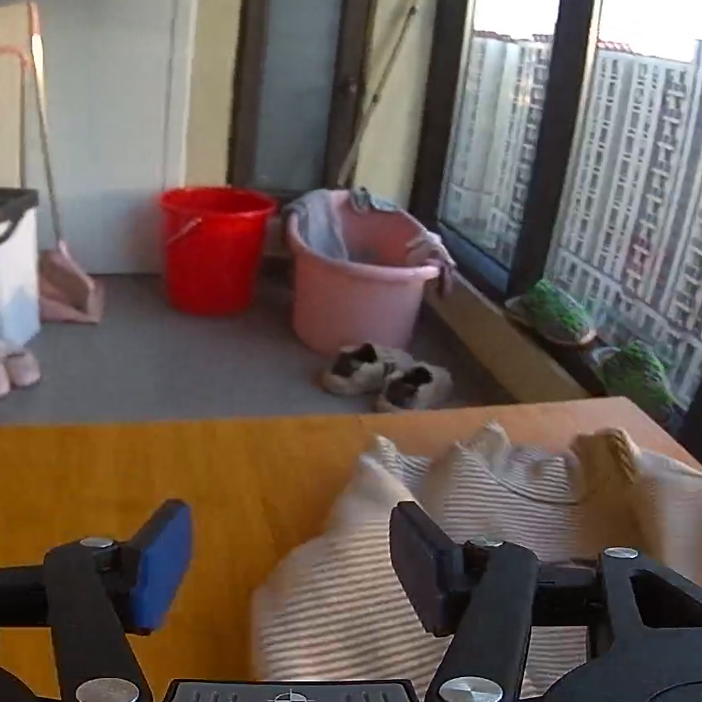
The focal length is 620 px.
Query: Please work out how wide the red bucket @ x=214, y=228 is. Give it in metres. Tell me briefly.
Result: 0.268m
Query: What depth would a depth sensor at the camera report for the striped garment @ x=334, y=615? Give it in metres. Tell me briefly.
Result: 0.228m.
